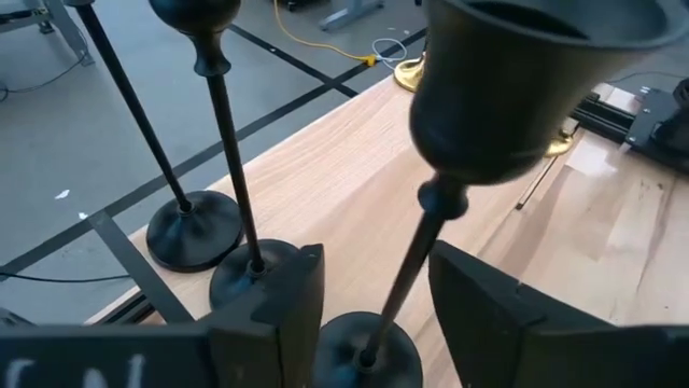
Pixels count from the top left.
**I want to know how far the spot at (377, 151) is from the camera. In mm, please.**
approximately 321 mm

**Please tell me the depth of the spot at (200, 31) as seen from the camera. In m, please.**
approximately 0.097 m

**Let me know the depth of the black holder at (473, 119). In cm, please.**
approximately 6.0 cm

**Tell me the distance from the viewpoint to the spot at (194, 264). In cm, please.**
approximately 23.3 cm

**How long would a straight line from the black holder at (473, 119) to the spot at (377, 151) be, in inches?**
approximately 10.3 in

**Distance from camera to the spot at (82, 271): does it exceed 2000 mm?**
no

